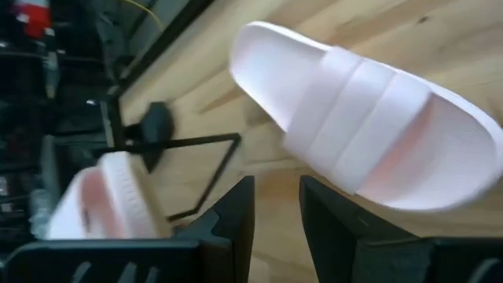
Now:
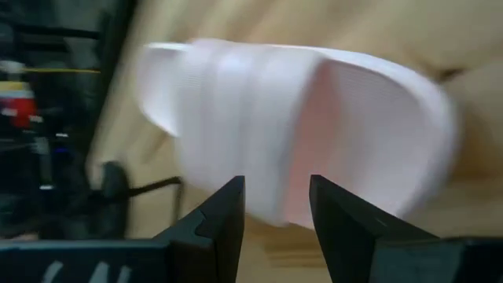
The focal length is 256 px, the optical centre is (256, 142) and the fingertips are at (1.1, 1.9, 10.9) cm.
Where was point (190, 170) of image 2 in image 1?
[290, 144]
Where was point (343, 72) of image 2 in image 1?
[440, 106]
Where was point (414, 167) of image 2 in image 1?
[463, 184]
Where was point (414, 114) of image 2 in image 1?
[483, 150]
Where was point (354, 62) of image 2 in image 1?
[453, 101]
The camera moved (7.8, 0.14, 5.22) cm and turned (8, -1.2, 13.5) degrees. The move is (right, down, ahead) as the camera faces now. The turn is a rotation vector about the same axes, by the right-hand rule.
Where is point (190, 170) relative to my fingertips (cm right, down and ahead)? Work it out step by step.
Same point in image 1: (290, 144)
Lens distortion: small
Without the rotation = (290, 144) rotated by (-8, 1.2, -13.5) degrees = (299, 171)
Parallax in x = 299 - 190 = 109 px
Pixels from centre = 299 - 256 = 43 px
Depth = (focal length * move right - pixels from centre * move ahead) / parallax = (256 * 7.8 - 43 * 5.22) / 109 = (1996.8 - 224.46) / 109 = 1772.34 / 109 = 16.3 cm
Right of the camera = (x - centre x) * depth / focal length = (190 - 256) * 16.3 / 256 = -4.2 cm
Down from the camera = (y - centre y) * depth / focal length = (170 - 142) * 16.3 / 256 = 1.8 cm
From the fingertips = (right, down, depth) - fingertips = (-4.2, 1.8, 16.3) - (1.1, 1.9, 10.9) = (-5.3, -0.1, 5.4) cm
Between the fingers? no
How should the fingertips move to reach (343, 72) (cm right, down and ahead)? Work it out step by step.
Same point in image 1: (440, 106)
Lens distortion: small
Without the rotation = (440, 106) rotated by (-8, 1.2, -13.5) degrees = (435, 99)
Parallax in x = 435 - 343 = 92 px
Pixels from centre = 435 - 256 = 179 px
Depth = (focal length * move right - pixels from centre * move ahead) / parallax = (256 * 7.8 - 179 * 5.22) / 92 = (1996.8 - 934.38) / 92 = 1062.42 / 92 = 11.5 cm
Right of the camera = (x - centre x) * depth / focal length = (343 - 256) * 11.5 / 256 = 3.9 cm
Down from the camera = (y - centre y) * depth / focal length = (72 - 142) * 11.5 / 256 = -3.1 cm
From the fingertips = (right, down, depth) - fingertips = (3.9, -3.1, 11.5) - (1.1, 1.9, 10.9) = (2.8, -5.0, 0.6) cm
Between the fingers? no
